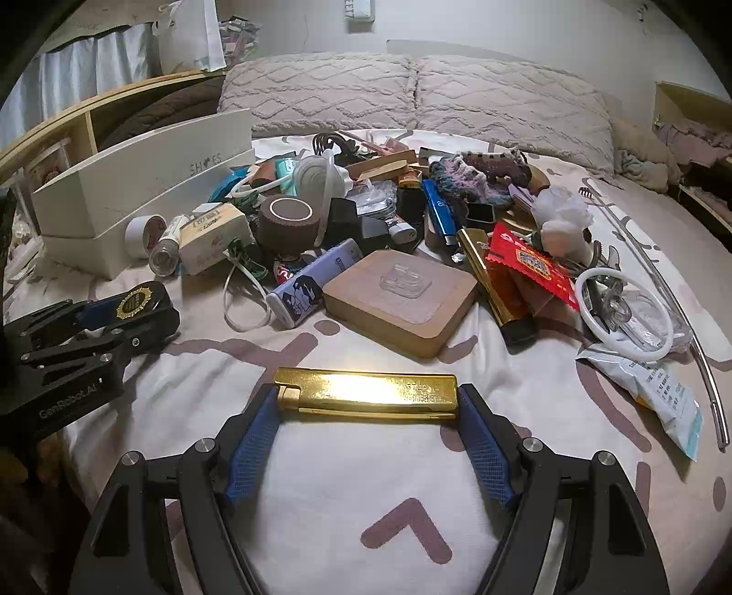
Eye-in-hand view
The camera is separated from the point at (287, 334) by 0.147 meters.
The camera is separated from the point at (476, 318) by 0.144 meters.
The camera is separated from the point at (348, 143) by 0.333 meters.
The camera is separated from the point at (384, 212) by 0.219 meters.
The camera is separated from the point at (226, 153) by 0.320 meters.
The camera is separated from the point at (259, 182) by 0.245 meters.
